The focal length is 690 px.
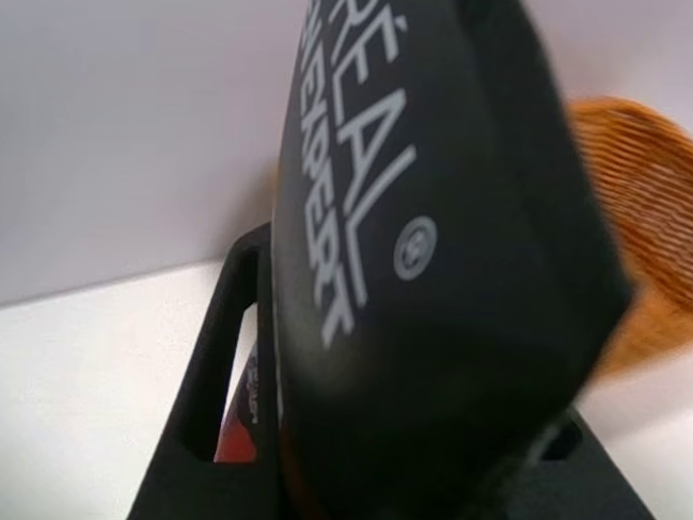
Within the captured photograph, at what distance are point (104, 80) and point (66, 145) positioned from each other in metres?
0.042

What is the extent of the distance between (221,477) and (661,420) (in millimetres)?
420

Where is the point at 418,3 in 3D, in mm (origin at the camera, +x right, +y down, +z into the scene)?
(6, -23, 64)

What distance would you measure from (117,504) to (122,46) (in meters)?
0.231

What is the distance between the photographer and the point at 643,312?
0.479 metres

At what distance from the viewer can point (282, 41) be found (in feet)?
1.188

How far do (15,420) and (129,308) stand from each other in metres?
0.098

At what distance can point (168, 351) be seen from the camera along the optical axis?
16.37 inches

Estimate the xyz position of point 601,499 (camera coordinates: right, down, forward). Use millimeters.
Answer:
(30, 28, 84)

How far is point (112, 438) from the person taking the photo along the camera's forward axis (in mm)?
371

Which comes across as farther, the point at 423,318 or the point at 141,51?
the point at 141,51

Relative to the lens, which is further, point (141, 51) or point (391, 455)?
point (141, 51)

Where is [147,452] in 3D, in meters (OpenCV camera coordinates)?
(-0.110, 0.106, 0.369)

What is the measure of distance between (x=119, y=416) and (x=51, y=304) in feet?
0.307

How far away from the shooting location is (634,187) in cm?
52.0

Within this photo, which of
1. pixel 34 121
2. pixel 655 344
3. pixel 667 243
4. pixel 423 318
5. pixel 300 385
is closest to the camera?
pixel 423 318

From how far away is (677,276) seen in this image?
19.41 inches

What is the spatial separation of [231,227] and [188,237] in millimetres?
29

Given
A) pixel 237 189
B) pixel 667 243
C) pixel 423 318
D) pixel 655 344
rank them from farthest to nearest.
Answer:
pixel 667 243, pixel 237 189, pixel 655 344, pixel 423 318

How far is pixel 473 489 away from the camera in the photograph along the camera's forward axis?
5.7cm

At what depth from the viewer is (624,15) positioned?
475 millimetres

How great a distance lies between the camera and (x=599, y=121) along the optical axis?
0.517 meters

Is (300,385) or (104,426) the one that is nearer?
(300,385)
